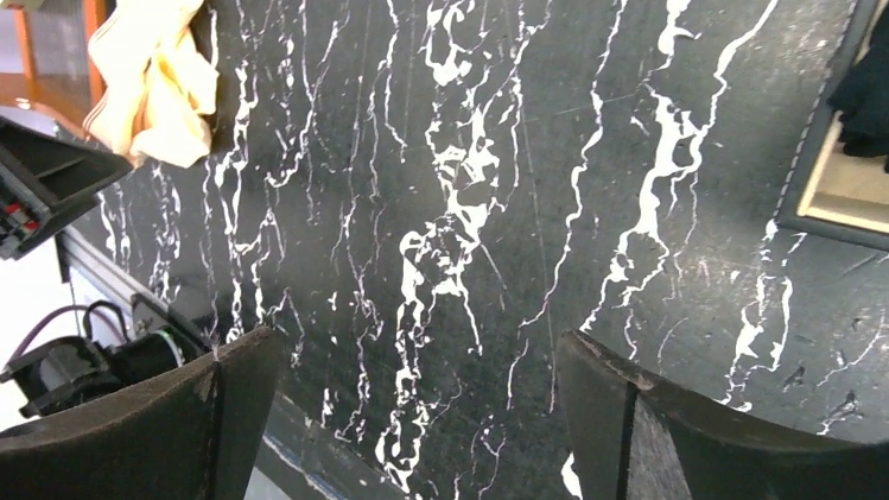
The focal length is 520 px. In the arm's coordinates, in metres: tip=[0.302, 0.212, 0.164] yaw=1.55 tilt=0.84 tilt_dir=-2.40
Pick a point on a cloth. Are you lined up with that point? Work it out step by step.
Cloth: at (159, 77)
Where the gripper would land, going straight down: (602, 244)
Gap right in the picture ≈ -0.375 m
Gap up in the picture ≈ 0.096 m
Picture right, in the arm's axes = (cos(yaw), sin(yaw)) = (cos(1.55), sin(1.55)) = (0.021, 1.000)
Picture up, in the arm's axes = (-sin(yaw), cos(yaw)) = (-1.000, 0.021)
Move = gap right × picture right + gap up × picture up = -0.375 × (0.021, 1.000) + 0.096 × (-1.000, 0.021) = (-0.104, -0.373) m
New position = tip + move = (0.302, 0.212) + (-0.104, -0.373) = (0.198, -0.161) m
Length of the move = √((-0.104)² + (-0.373)²) = 0.387 m
Lined up (within 0.02 m)? 0.387 ≥ 0.02, so no
